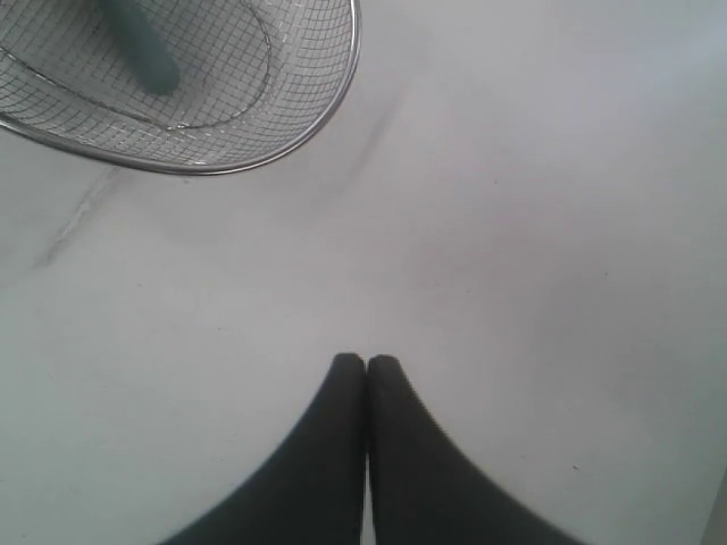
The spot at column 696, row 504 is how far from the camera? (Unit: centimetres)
43.7
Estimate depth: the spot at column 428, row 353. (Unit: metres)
0.393
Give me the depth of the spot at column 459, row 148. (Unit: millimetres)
418
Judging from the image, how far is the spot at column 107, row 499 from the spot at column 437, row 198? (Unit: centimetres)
28.4
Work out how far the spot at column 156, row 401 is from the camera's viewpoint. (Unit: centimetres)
34.1
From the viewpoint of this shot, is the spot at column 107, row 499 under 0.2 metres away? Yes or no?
No.
